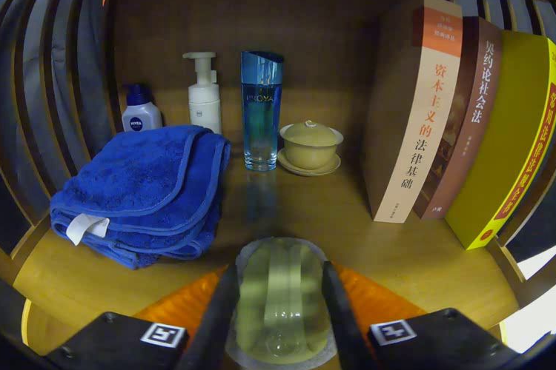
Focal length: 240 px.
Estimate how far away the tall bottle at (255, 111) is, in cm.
34.0
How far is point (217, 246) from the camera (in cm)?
23.8
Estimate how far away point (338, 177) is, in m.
0.369
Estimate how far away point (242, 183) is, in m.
0.348
